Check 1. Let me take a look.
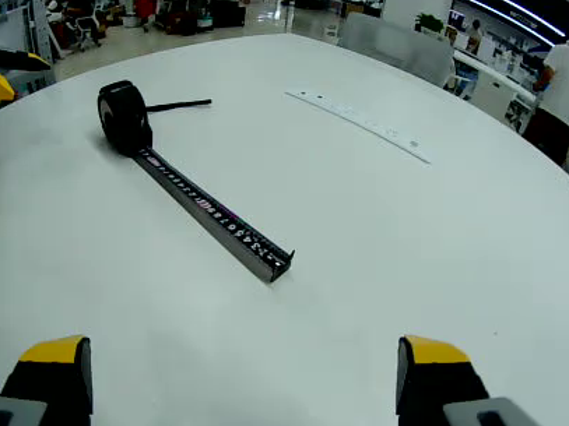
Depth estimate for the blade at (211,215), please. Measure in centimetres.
27.2
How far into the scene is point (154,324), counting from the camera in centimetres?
19.7
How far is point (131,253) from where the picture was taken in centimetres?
23.7
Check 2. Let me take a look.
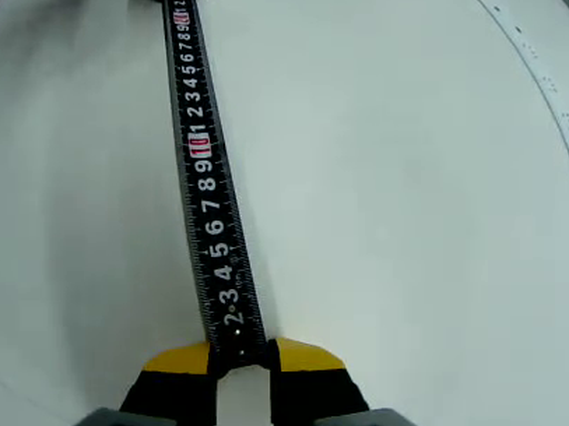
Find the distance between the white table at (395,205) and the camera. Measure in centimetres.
14.8
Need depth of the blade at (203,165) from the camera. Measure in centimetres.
13.3
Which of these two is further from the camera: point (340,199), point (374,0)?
point (374,0)
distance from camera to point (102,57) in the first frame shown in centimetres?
288.7
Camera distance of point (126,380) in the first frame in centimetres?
16.0
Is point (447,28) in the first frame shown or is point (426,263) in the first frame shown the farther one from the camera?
point (447,28) in the first frame shown
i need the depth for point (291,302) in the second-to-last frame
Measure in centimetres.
23.4
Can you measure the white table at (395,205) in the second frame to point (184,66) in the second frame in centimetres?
13.9
